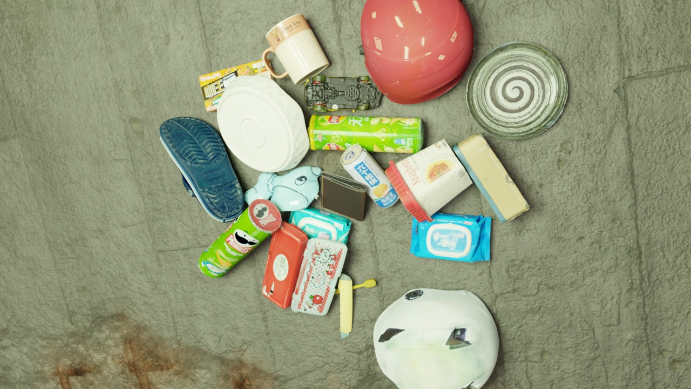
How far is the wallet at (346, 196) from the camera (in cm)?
98.1
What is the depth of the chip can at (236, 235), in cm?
100.4
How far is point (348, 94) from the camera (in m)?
0.948
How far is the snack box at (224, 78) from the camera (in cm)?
101.4
